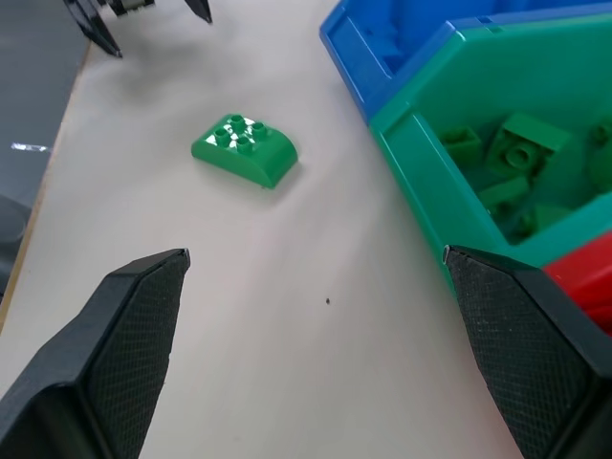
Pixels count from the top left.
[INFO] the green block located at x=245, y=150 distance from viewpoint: 22.7 cm
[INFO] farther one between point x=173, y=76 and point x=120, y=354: point x=173, y=76
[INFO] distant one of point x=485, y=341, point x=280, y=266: point x=280, y=266
